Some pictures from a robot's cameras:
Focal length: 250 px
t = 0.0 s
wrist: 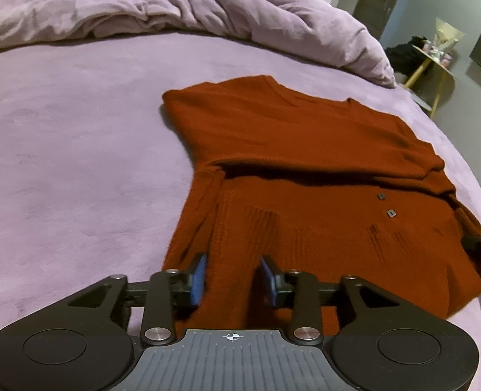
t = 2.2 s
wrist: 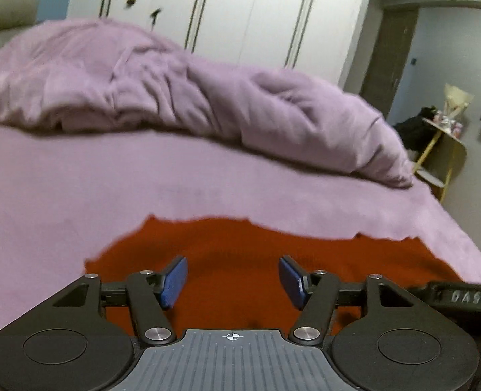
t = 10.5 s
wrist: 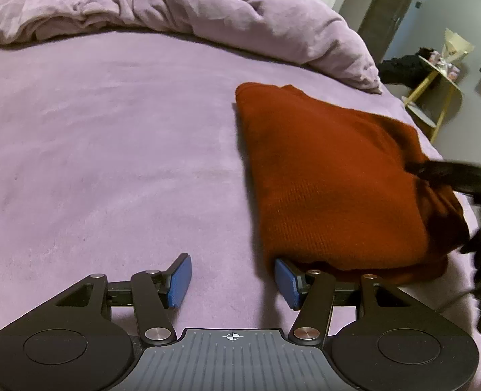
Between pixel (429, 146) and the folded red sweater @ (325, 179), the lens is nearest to the folded red sweater @ (325, 179).
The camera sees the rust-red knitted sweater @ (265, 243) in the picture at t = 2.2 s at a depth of 0.271 m.
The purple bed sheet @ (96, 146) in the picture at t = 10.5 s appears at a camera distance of 0.206 m.
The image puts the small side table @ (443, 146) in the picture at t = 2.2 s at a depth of 1.636 m.
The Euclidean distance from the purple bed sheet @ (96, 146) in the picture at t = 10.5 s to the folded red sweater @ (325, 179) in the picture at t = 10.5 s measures 0.201 m.
